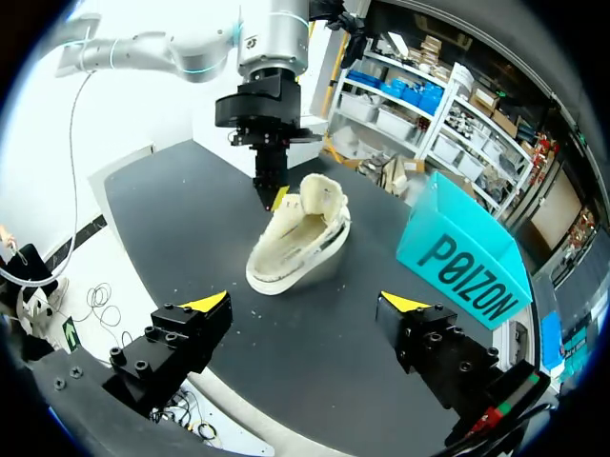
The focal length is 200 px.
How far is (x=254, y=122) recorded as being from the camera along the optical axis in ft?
0.622

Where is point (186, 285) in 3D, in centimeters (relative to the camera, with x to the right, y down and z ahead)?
(-19.3, 9.8, 27.6)

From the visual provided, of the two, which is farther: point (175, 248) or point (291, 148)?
point (291, 148)

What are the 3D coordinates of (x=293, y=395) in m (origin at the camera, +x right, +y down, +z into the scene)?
(-0.016, 0.233, 0.201)

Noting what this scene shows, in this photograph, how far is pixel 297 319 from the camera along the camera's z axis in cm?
28.8

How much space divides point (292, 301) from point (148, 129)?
155.6 centimetres

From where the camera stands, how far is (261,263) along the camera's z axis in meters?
0.300

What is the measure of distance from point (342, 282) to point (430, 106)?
6.883ft

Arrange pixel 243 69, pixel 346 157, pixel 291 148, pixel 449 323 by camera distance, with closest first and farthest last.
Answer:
pixel 449 323
pixel 243 69
pixel 291 148
pixel 346 157

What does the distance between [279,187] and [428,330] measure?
0.229m

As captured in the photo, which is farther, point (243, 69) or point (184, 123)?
point (184, 123)

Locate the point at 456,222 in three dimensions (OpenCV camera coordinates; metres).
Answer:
(0.502, -0.010, 0.529)

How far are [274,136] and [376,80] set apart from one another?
2.289 meters

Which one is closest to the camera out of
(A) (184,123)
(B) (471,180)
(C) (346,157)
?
(A) (184,123)

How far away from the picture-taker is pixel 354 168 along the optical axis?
7.130ft

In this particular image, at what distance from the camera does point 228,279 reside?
12.07 inches

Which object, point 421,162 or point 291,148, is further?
point 421,162

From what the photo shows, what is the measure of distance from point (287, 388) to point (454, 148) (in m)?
2.266

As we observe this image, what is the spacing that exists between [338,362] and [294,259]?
175 mm

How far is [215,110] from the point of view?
17.1 cm

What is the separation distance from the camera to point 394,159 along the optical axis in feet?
5.501

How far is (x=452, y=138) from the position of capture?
153.0 cm

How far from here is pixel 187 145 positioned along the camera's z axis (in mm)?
578
